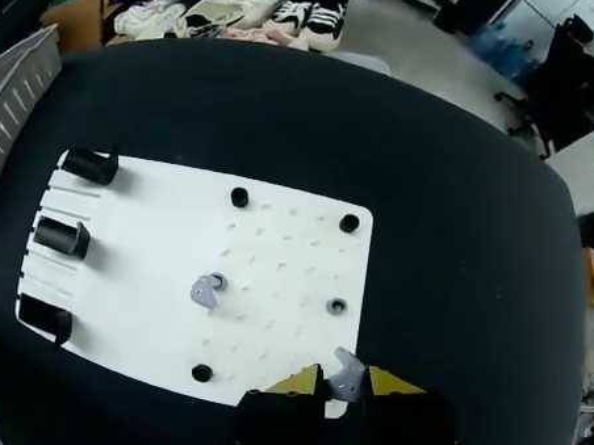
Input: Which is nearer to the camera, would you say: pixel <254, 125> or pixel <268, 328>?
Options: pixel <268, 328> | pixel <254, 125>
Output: pixel <268, 328>
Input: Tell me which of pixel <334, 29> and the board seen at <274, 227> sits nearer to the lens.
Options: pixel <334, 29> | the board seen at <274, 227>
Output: the board seen at <274, 227>
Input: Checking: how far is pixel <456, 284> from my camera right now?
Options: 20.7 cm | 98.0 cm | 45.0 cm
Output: 20.7 cm
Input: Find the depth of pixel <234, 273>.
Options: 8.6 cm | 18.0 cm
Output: 18.0 cm
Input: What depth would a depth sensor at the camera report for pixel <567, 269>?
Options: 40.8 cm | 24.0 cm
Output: 24.0 cm
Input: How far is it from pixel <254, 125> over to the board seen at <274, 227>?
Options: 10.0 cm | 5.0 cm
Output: 10.0 cm
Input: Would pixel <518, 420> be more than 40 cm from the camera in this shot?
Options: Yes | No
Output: No
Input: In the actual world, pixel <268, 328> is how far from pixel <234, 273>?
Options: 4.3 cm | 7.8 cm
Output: 4.3 cm
